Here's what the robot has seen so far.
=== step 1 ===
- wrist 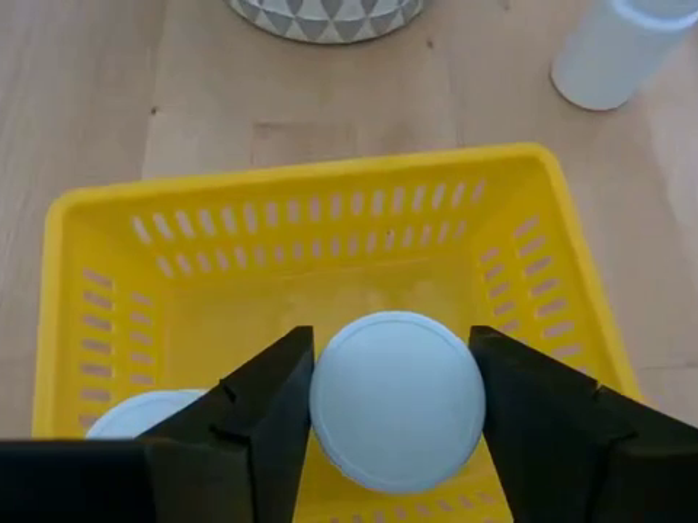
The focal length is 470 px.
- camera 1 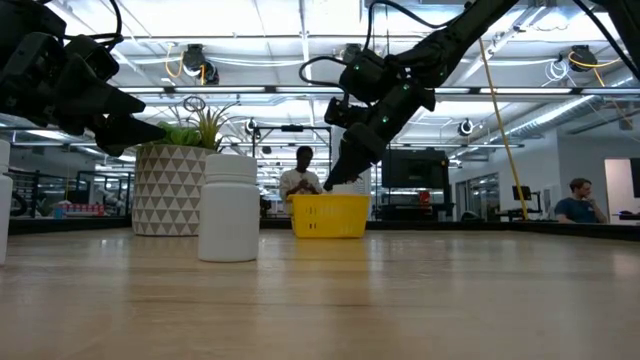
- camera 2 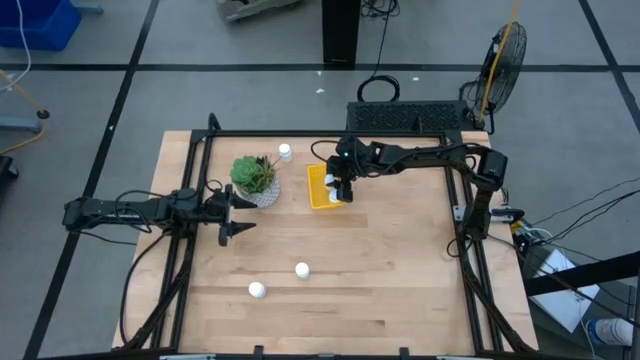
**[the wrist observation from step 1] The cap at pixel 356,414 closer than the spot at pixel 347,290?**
yes

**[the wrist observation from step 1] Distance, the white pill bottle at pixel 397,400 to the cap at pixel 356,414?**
0.9 centimeters

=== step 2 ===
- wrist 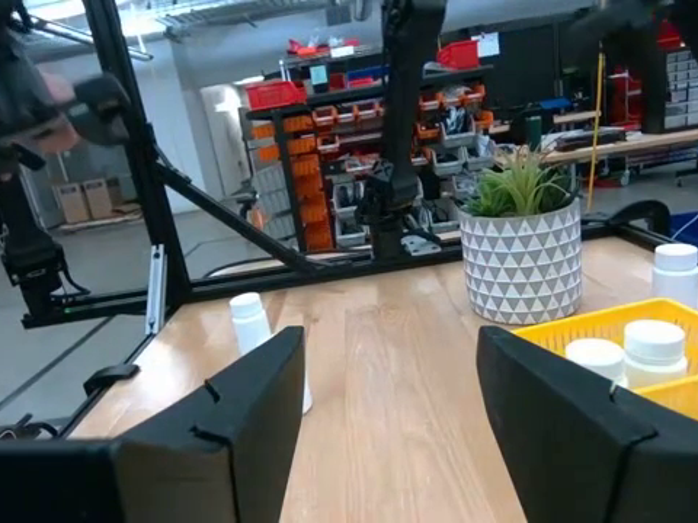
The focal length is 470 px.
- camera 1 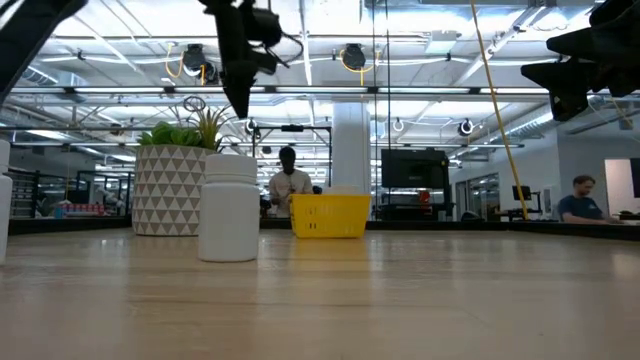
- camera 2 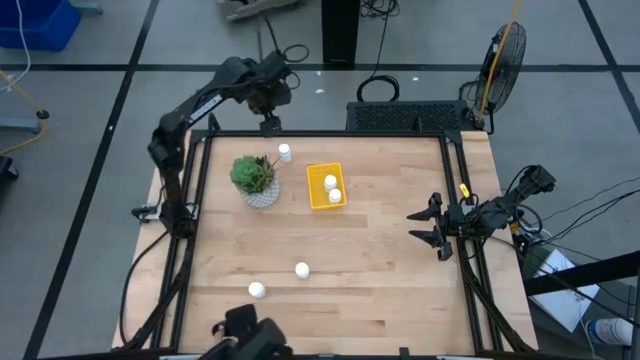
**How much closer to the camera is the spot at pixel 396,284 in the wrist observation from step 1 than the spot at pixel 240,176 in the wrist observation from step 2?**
491.2 centimeters

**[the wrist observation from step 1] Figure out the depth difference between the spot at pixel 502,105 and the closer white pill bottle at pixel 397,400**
13.9 centimeters

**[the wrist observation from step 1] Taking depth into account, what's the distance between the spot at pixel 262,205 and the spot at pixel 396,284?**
6.8 centimeters

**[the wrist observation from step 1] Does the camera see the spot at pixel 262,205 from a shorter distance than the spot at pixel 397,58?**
yes

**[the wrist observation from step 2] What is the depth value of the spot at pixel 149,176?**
72.3 centimeters

